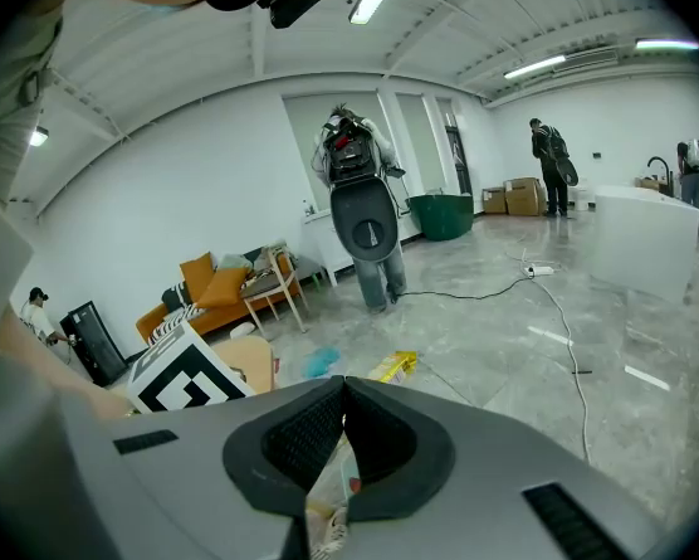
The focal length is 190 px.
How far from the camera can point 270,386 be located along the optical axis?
0.335 m

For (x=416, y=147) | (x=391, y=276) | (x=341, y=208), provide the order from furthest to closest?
(x=416, y=147) → (x=391, y=276) → (x=341, y=208)

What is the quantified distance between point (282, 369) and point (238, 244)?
1629 mm

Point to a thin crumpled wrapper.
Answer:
[331, 501]

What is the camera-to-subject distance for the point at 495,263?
142.8cm

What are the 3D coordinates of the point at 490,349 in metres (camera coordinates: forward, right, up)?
(0.722, 0.649, -0.312)

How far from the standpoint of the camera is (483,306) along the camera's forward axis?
1.005 meters

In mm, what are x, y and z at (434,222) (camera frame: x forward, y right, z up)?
(2403, 1153, 788)

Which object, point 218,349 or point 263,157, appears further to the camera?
point 263,157

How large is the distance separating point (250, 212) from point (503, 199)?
4220 mm

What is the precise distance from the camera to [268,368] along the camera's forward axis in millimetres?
393

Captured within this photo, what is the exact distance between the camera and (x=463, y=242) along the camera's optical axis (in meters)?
2.191

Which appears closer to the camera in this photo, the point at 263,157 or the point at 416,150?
the point at 263,157

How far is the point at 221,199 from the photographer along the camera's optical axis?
5.978 ft

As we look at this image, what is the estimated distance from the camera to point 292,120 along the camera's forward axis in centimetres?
192.7

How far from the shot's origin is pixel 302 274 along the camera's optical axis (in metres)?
2.370

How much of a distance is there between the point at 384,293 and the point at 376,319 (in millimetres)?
201

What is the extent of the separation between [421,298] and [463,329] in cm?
43.0
